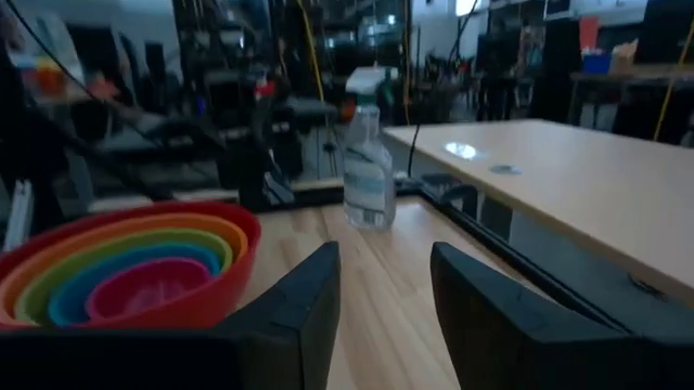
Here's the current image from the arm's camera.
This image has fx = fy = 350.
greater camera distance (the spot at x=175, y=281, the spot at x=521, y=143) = the spot at x=521, y=143
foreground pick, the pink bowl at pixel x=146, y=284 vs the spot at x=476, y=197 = the pink bowl at pixel x=146, y=284
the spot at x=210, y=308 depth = 319 mm
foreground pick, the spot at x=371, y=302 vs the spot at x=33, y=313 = the spot at x=33, y=313
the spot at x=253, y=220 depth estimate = 424 mm
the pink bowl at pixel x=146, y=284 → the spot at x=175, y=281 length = 32 mm
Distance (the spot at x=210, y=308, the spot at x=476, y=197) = 567 mm
